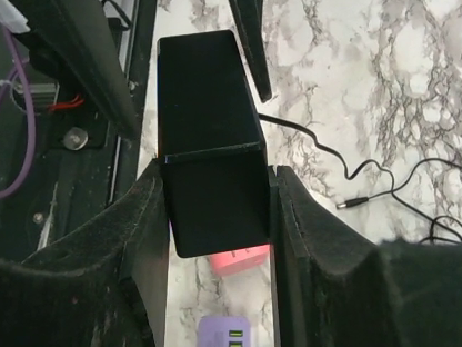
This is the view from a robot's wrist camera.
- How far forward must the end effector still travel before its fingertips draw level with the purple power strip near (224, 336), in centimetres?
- Estimated 2.5 cm.
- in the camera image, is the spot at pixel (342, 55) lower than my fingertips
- No.
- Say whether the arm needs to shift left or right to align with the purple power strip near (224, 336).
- The purple power strip near (224, 336)? left.
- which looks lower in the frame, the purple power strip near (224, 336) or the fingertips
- The purple power strip near (224, 336) is lower in the frame.
